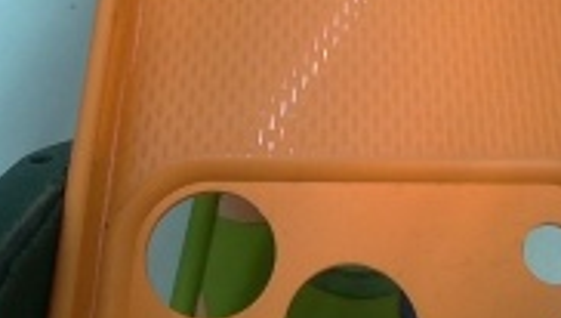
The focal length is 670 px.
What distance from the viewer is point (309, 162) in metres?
0.079

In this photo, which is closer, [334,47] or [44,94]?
[334,47]

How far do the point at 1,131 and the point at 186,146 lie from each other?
10.7 cm

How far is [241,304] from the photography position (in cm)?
14.7

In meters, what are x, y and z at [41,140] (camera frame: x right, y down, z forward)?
(-0.059, -0.005, 0.169)

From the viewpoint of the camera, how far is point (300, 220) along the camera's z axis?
7.7 centimetres

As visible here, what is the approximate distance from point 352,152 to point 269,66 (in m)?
0.015

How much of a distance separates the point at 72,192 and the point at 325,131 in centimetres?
2.9

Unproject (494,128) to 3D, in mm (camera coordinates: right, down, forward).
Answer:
(26, -4, 79)

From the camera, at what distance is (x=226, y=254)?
0.149 meters

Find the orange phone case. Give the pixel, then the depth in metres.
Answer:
(377, 72), 0.082 metres

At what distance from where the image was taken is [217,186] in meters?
0.079

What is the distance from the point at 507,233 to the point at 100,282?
0.046m

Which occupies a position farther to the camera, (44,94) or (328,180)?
(44,94)

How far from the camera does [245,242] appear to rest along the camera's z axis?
0.493 ft

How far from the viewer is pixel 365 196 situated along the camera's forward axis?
0.077 m

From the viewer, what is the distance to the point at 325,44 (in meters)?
0.084
